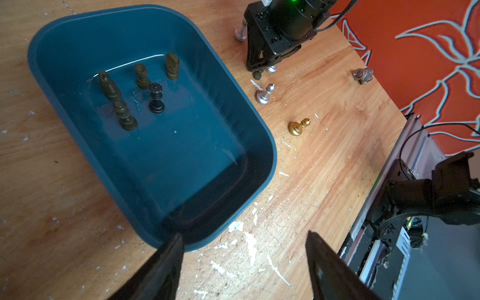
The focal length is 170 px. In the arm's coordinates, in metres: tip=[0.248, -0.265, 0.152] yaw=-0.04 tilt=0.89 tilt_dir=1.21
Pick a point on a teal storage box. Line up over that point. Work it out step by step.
Teal storage box: pixel (181, 155)
Going straight down, the gripper lands at: (215, 230)
Error right in the image ≈ -0.036 m
Error up in the image ≈ 0.081 m
Image right, in the arm's axes = (cos(yaw), sin(yaw)) = (cos(-0.04), sin(-0.04)) = (0.999, -0.040)
Image up, in the arm's axes = (-sin(yaw), cos(yaw)) = (0.040, 0.999)
Move = error right × image right + error up × image up = -0.036 × (0.999, -0.040) + 0.081 × (0.040, 0.999) = (-0.033, 0.082) m
Target = tip + move = (0.248, -0.265) + (-0.033, 0.082) = (0.215, -0.183) m
Distance to move = √((-0.033)² + 0.082²) = 0.088 m
Already lined up (within 0.02 m)? 0.088 ≥ 0.02, so no
